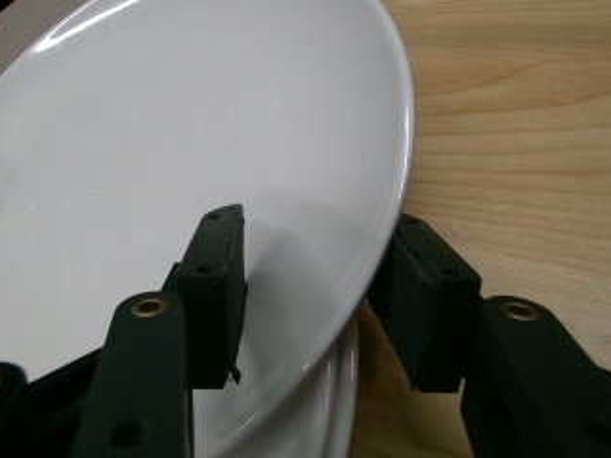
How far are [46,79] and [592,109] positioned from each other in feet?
0.708

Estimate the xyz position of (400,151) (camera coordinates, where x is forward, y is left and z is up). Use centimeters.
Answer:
(9.1, -2.0, 1.7)

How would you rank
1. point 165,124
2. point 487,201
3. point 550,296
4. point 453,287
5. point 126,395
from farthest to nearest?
1. point 165,124
2. point 487,201
3. point 550,296
4. point 453,287
5. point 126,395

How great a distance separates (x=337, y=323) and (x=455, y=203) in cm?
6.9

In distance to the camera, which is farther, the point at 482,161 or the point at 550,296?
the point at 482,161

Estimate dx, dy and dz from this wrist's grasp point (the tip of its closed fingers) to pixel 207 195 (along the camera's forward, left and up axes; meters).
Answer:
(0.016, 0.032, 0.017)

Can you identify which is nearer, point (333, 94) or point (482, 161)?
point (333, 94)

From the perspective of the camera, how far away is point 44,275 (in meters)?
0.141

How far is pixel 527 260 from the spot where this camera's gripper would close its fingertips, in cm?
6.0

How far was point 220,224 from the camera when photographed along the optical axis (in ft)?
0.290

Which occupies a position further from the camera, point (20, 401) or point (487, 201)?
point (487, 201)

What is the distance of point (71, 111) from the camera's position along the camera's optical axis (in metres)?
0.174

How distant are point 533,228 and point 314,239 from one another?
6.8 cm

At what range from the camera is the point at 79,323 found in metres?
0.120

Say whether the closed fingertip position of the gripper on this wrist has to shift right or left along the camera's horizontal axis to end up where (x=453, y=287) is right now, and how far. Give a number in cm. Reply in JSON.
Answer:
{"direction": "right", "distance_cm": 2.4}

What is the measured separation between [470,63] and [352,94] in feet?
0.297

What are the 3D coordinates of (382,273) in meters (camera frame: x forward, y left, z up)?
(0.092, -0.017, -0.010)

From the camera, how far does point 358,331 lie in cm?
10.4

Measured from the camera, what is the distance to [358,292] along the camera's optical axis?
0.086 m

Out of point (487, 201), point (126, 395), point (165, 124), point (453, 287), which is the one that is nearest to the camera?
point (126, 395)

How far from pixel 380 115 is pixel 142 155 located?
9.9cm

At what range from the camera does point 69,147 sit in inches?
6.61

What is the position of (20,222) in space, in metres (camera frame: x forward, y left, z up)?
(0.159, 0.115, 0.003)

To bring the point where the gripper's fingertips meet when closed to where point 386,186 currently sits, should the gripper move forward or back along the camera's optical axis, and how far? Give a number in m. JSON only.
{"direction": "back", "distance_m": 0.022}

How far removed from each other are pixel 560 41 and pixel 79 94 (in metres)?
0.197

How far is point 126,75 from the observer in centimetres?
17.2

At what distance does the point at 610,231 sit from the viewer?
0.116 m
